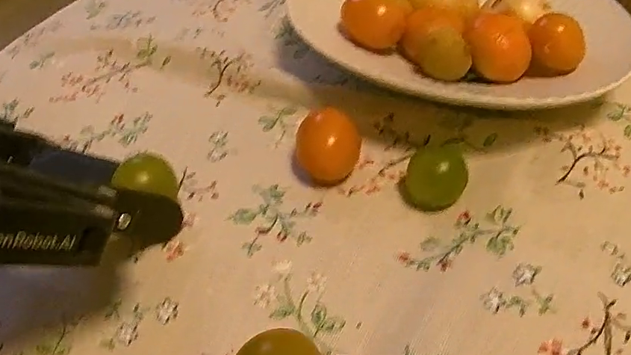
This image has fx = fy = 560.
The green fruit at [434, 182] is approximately 0.028 m in width.
